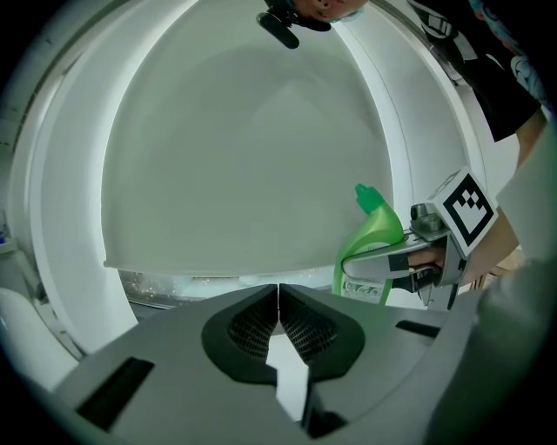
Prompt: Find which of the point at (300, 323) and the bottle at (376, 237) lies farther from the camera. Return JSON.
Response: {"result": "bottle at (376, 237)"}

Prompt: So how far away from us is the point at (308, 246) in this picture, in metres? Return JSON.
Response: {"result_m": 0.280}

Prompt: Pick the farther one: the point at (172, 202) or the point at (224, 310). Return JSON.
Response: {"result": "point at (172, 202)"}

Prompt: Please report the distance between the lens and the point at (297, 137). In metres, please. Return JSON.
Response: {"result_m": 0.251}

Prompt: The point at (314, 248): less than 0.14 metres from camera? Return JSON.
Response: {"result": false}

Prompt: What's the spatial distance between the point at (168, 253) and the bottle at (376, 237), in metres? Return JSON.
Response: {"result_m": 0.361}

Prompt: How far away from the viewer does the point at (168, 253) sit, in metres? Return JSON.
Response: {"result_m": 0.225}

